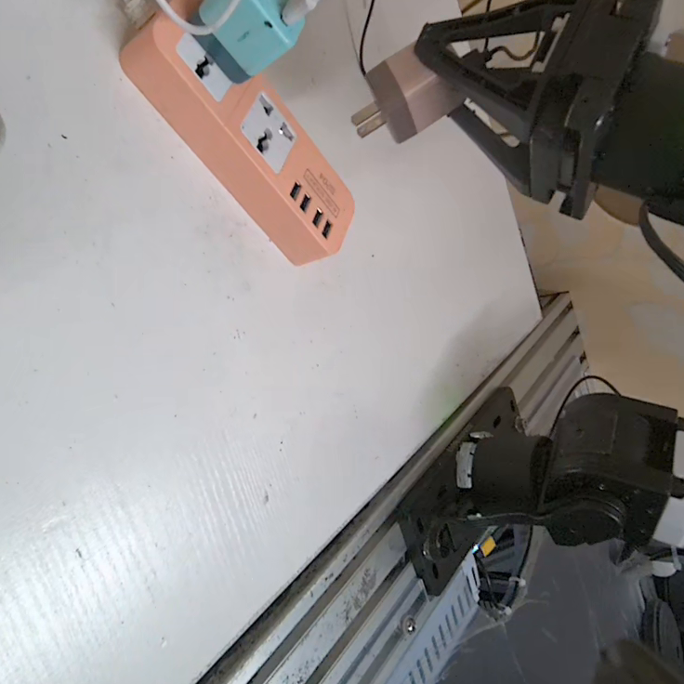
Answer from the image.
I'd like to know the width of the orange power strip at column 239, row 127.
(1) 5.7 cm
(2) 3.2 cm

1

